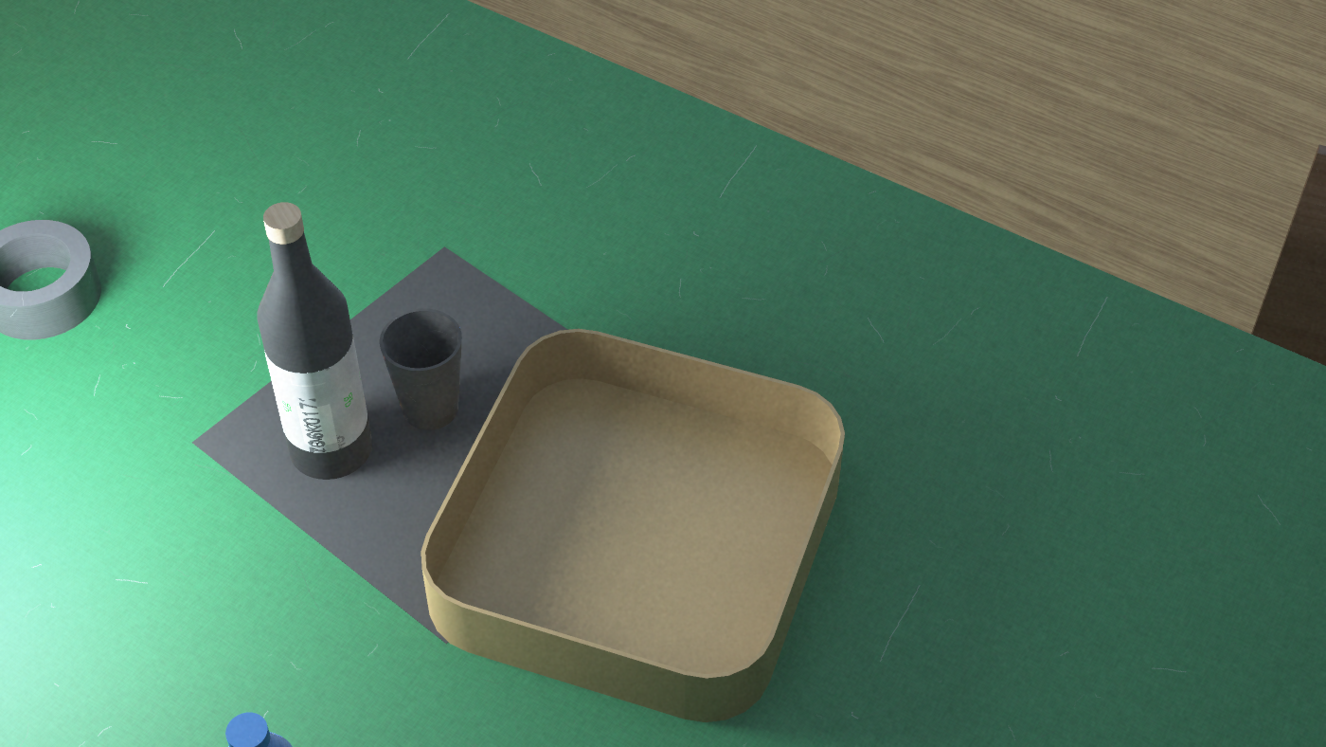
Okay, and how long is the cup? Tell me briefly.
In real life, the cup is about 0.11 m long.
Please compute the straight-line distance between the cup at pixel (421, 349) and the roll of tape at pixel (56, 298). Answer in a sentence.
As the crow flies, the cup at pixel (421, 349) to the roll of tape at pixel (56, 298) is 0.36 m.
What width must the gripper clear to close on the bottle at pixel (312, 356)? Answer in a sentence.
The width across the bottle at pixel (312, 356) works out to 0.07 m.
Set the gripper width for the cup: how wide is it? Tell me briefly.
The width of the cup is 0.06 m.
